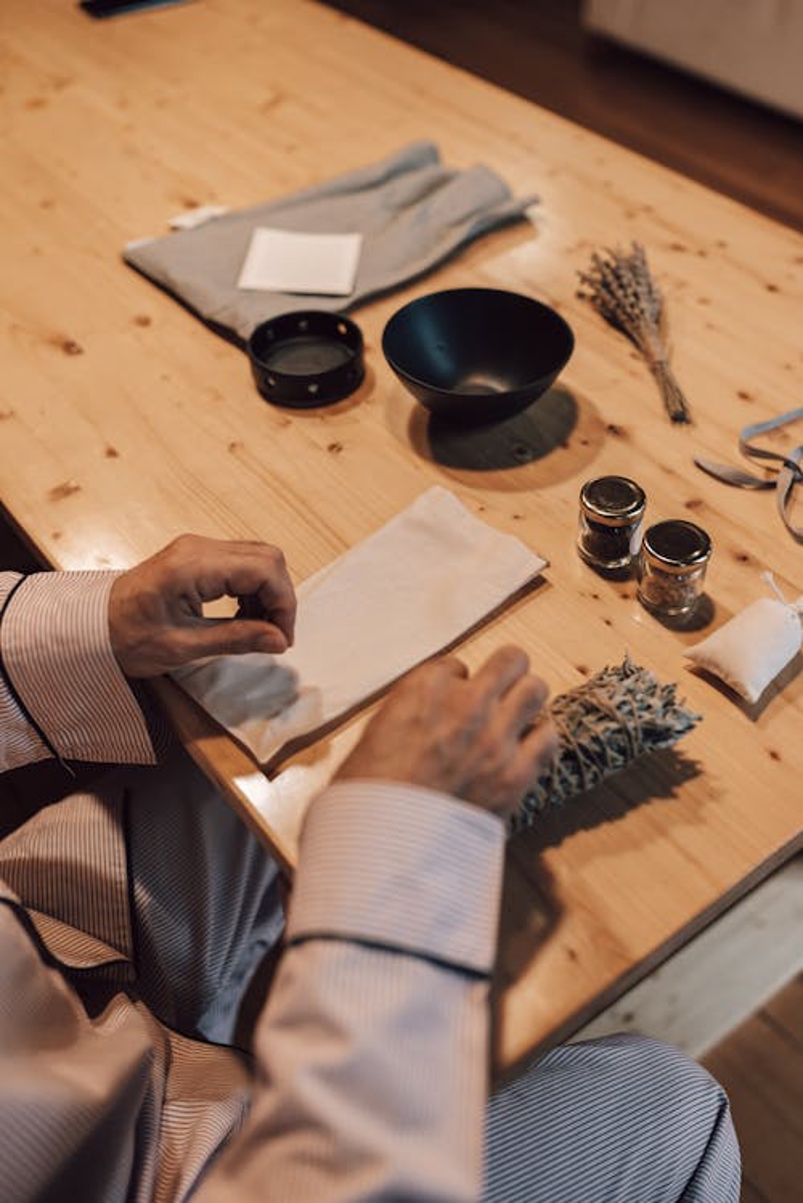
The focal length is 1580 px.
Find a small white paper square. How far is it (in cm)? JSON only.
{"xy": [301, 262], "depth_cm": 130.6}
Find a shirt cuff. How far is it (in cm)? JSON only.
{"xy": [400, 872], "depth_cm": 84.0}
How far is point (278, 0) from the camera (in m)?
1.79
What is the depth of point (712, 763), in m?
0.94
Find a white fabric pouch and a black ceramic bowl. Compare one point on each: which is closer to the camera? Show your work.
White fabric pouch: pixel (366, 623), depth ≈ 101.1 cm
Black ceramic bowl: pixel (477, 352), depth ≈ 119.0 cm
Depths: 101.1 < 119.0
Closer to the camera: white fabric pouch
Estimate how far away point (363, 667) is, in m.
0.98
